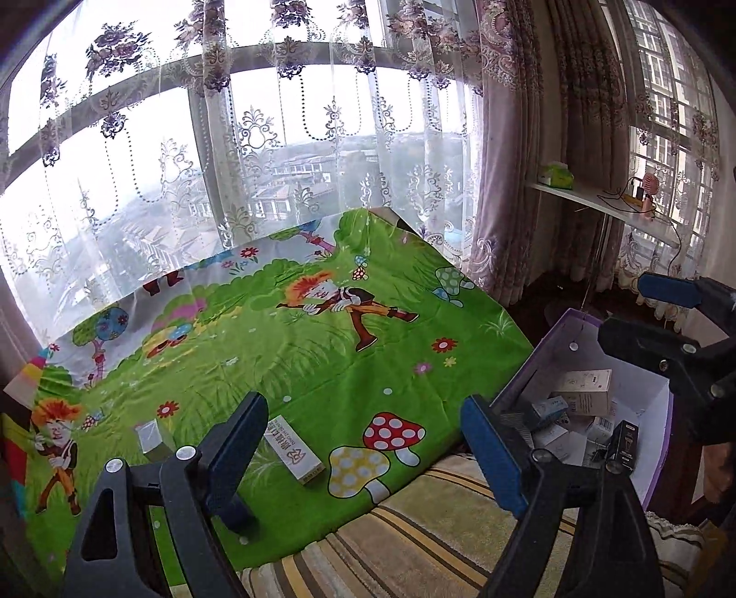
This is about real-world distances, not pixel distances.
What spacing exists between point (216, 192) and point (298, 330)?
46.5 centimetres

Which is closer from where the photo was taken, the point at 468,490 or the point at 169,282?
the point at 468,490

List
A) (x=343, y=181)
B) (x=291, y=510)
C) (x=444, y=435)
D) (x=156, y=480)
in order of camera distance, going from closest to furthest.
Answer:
(x=156, y=480)
(x=291, y=510)
(x=444, y=435)
(x=343, y=181)

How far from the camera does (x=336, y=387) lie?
0.333 m

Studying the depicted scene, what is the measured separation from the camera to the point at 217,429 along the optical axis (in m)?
0.082

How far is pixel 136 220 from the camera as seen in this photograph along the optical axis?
477 millimetres

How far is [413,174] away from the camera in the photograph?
860 millimetres

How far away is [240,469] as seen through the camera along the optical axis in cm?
7.9

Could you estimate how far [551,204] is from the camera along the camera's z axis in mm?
1184

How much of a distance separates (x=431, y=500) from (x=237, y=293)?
0.521 m

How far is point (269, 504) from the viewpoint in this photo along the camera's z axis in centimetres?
21.7

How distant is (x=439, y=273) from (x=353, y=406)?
0.863ft

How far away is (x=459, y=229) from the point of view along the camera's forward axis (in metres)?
1.134

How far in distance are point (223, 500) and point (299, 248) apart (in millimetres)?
641

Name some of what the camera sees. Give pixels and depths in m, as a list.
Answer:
- green cloth [322, 359]: 0.376 m
- long white carton [295, 456]: 0.246 m

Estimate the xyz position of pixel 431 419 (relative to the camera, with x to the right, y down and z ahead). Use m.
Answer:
(0.072, 0.107, 0.282)

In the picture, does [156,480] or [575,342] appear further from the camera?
[575,342]

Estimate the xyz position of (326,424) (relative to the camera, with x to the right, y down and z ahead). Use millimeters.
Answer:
(-40, 115, 291)
